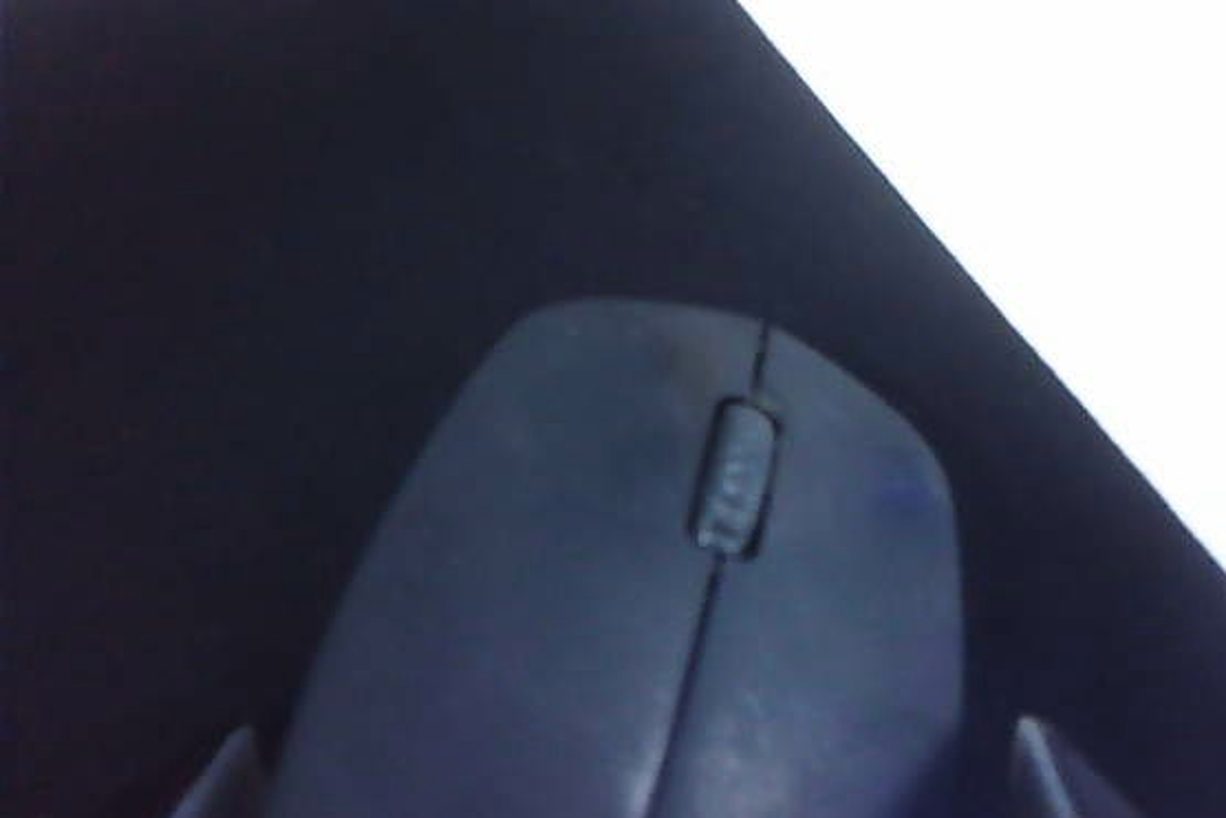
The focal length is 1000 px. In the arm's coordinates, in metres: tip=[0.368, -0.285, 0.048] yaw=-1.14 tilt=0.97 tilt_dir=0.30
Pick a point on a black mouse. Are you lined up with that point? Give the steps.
Black mouse: pixel (640, 622)
Spot straight below the gripper: (626, 738)
Offset right in the picture ≈ 0.000 m
Offset up in the picture ≈ 0.010 m
Picture right, in the arm's axes = (cos(yaw), sin(yaw)) = (cos(-1.14), sin(-1.14)) = (0.418, -0.909)
Picture up, in the arm's axes = (-sin(yaw), cos(yaw)) = (0.909, 0.418)
Move = offset right * picture right + offset up * picture up = 0.000 * (0.418, -0.909) + 0.010 * (0.909, 0.418) = (0.009, 0.004) m
Goal = tip + move = (0.368, -0.285) + (0.009, 0.004) = (0.377, -0.281) m
Distance to move = sqrt(0.009^2 + 0.004^2) = 0.010 m
Lined up (within 0.02 m)? 0.010 < 0.02, so yes
